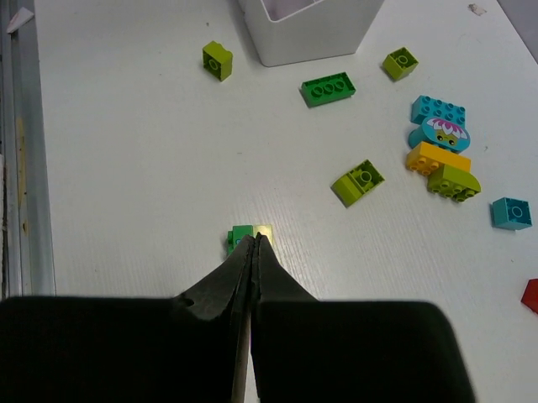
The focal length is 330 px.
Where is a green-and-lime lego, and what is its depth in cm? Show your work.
Position in the image: (217, 58)
Opposite edges: (203, 49), (231, 70)
Size in pixels = sqrt((231 - 203)**2 + (70 - 49)**2) = 35 px
Physical size ~ 4.0 cm
Distance from the camera = focal length * physical size / size in pixels = 330 * 4.0 / 35 = 37.7 cm
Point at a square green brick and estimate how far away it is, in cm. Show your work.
Position in the image: (400, 62)
Opposite edges: (388, 73), (411, 53)
Size in pixels = sqrt((411 - 388)**2 + (73 - 53)**2) = 30 px
Physical size ~ 4.0 cm
Distance from the camera = focal length * physical size / size in pixels = 330 * 4.0 / 30 = 44.0 cm
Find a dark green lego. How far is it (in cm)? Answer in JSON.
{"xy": [329, 88], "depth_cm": 42.5}
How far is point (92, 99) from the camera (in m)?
0.38
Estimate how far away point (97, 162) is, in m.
0.35
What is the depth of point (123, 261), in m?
0.32
